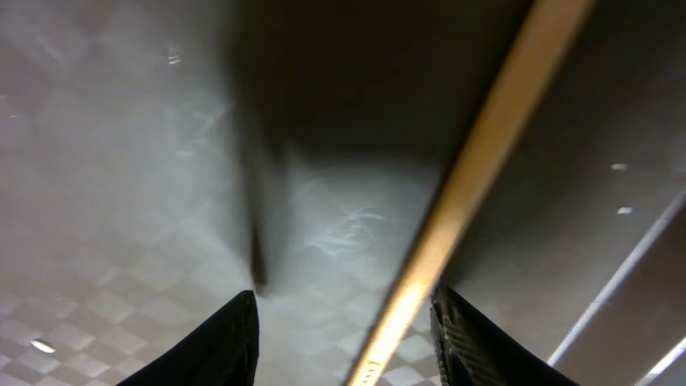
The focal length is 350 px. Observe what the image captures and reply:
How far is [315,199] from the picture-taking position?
0.277 ft

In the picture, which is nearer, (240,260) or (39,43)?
(39,43)

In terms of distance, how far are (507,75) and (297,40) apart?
4.1 centimetres

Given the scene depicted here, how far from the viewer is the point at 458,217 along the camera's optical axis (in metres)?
0.086

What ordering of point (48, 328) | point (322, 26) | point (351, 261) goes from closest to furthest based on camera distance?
point (322, 26) → point (351, 261) → point (48, 328)

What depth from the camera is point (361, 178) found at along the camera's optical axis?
0.081 metres

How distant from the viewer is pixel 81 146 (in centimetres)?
7.9

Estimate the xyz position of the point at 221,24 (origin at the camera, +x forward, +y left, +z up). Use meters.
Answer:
(0.064, 0.022, 0.031)

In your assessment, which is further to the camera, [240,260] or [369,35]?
[240,260]

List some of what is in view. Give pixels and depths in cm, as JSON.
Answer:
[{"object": "stick", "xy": [483, 139], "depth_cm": 7.5}]

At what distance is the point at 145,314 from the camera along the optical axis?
0.364 feet

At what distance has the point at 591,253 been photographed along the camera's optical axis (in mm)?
91

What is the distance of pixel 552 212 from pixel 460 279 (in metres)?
0.030

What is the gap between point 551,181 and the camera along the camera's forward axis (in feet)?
0.261

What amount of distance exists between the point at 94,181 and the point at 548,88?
0.104 metres

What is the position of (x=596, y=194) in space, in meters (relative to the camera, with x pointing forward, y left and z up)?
(0.081, -0.060, -0.001)

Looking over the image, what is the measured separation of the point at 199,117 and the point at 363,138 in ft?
0.116

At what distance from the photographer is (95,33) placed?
6.6 centimetres
